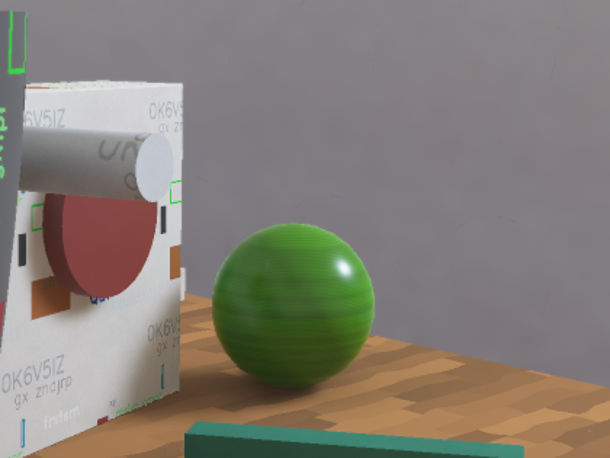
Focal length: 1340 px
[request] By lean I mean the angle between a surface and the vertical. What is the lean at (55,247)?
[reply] about 15 degrees
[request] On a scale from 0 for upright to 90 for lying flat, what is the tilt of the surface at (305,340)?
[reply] about 13 degrees
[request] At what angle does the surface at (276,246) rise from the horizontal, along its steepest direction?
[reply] about 35 degrees
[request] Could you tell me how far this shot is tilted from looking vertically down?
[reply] about 82 degrees
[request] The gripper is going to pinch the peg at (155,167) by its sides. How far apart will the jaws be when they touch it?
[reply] about 0.017 meters
